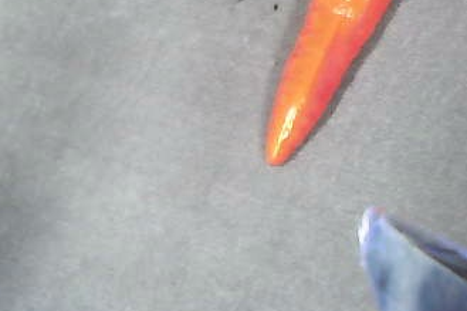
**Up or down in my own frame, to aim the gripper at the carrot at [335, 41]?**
Down.

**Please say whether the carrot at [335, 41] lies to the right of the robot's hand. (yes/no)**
Yes.

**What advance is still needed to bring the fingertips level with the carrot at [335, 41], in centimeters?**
22.2 cm forward.

